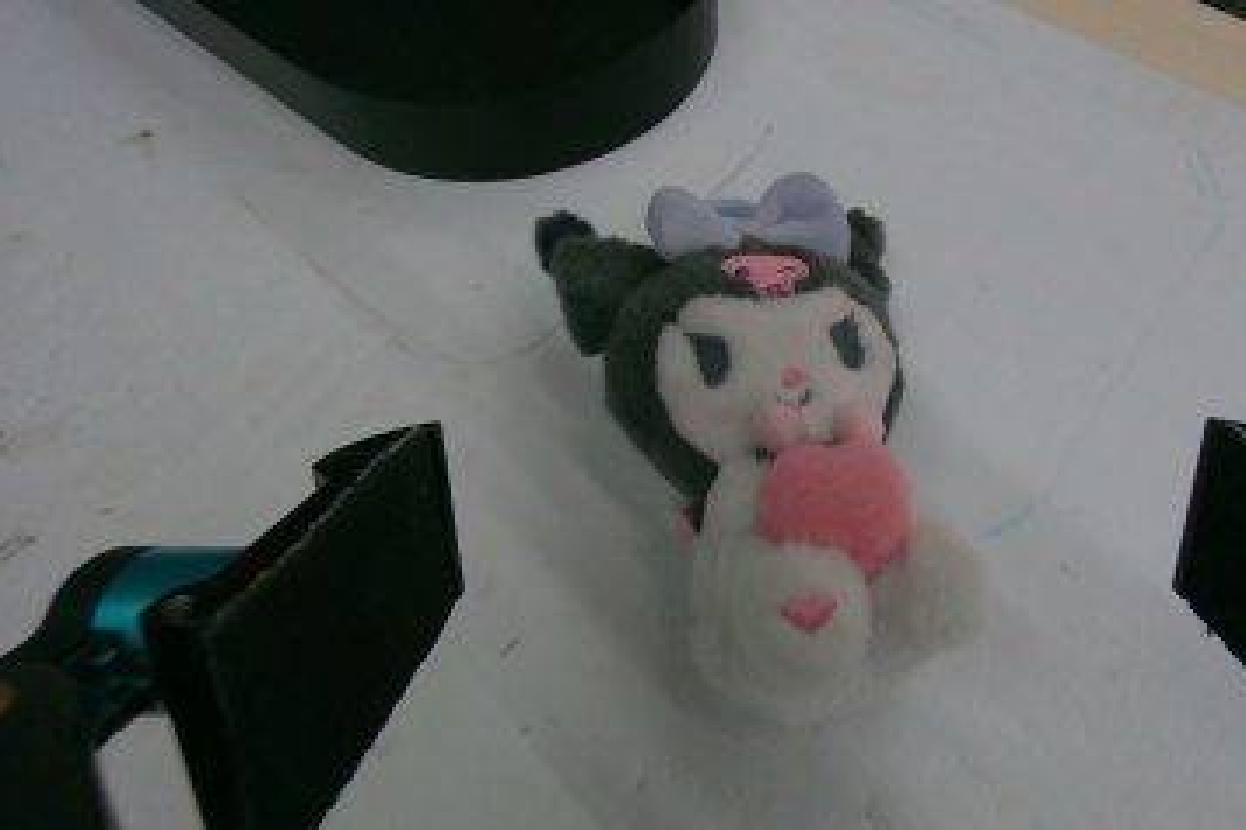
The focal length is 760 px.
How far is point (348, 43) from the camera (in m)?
0.272
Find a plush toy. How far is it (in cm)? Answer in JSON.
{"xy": [733, 316], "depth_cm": 14.9}
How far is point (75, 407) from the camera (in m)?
0.202
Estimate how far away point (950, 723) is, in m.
0.163
